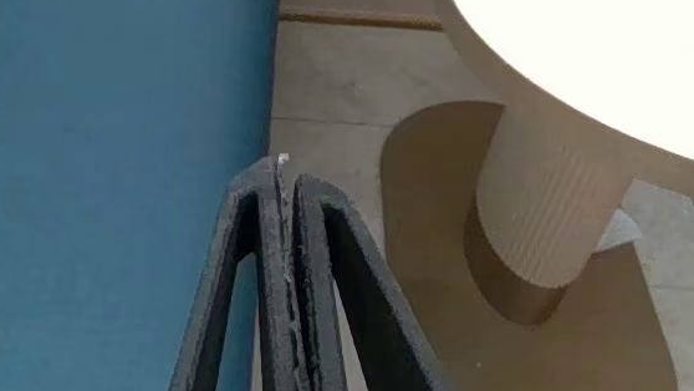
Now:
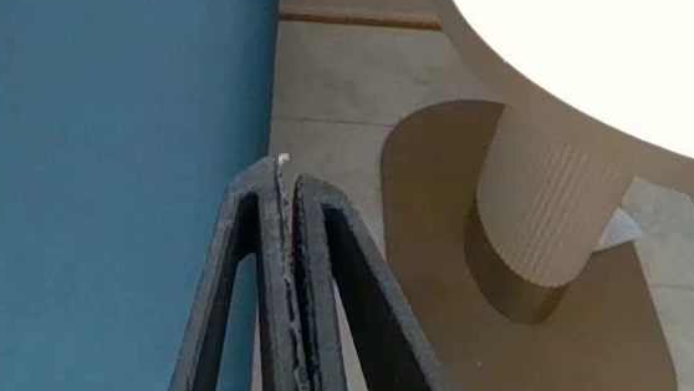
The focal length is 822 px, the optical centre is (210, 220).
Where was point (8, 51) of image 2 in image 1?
[7, 52]
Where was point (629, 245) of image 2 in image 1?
[629, 246]
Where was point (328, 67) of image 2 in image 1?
[328, 68]
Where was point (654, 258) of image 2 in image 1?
[654, 259]
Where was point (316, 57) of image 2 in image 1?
[316, 58]
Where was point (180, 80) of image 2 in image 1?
[180, 81]
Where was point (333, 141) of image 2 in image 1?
[333, 141]
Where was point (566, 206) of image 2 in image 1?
[566, 207]
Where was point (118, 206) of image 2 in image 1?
[118, 207]
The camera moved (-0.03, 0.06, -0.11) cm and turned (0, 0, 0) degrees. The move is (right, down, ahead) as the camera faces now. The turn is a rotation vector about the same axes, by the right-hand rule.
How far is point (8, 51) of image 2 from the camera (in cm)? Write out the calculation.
In image 1: (7, 52)
Lens distortion: small
With the camera's turn undone = (7, 52) rotated by (0, 0, 0) degrees = (7, 52)
Disparity in x = 7 - 8 = -1 px, too small to triangulate
Estimated depth ≈ 88.4 cm
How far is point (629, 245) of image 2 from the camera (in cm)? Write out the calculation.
In image 1: (629, 246)
Lens distortion: small
With the camera's turn undone = (629, 246) rotated by (0, 0, 0) degrees = (629, 246)
Disparity in y = 246 - 245 = 1 px, too small to triangulate
Estimated depth ≈ 138.2 cm
